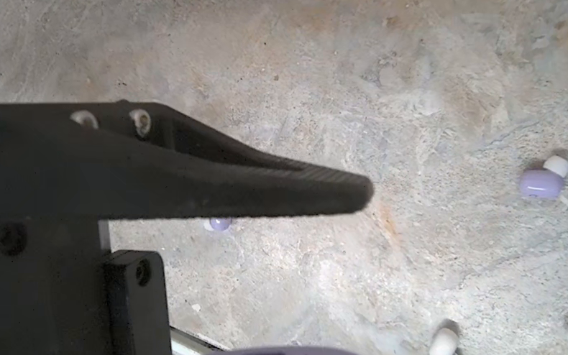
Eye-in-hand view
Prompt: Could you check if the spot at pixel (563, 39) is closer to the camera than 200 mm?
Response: no

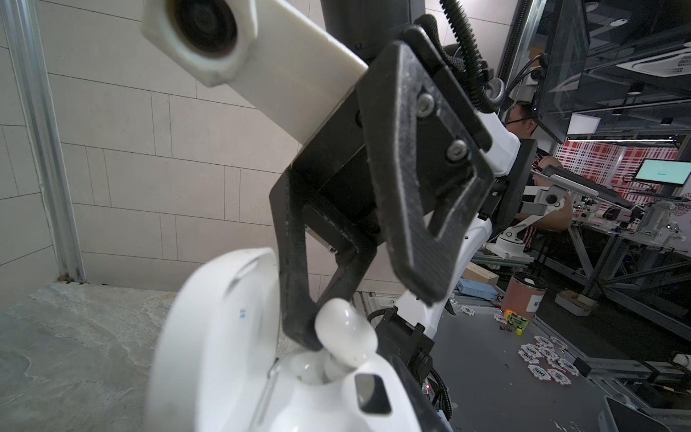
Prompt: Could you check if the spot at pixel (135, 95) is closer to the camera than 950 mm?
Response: yes

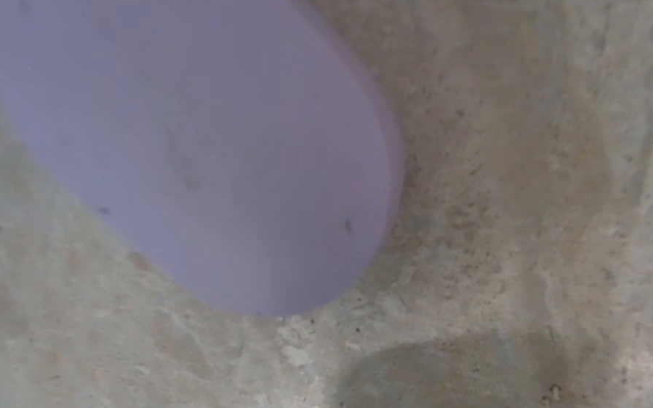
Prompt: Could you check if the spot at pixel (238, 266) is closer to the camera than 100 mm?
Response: yes

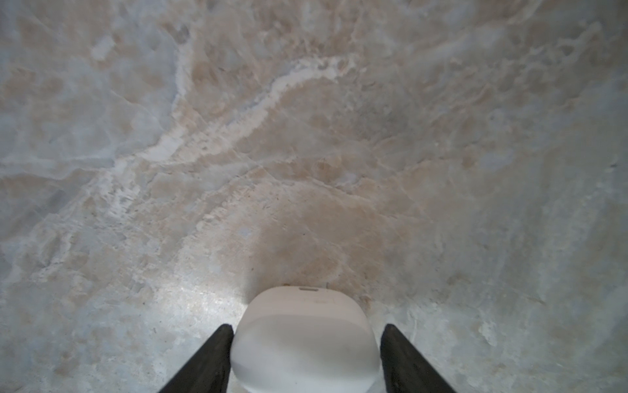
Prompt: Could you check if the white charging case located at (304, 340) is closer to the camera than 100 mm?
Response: yes

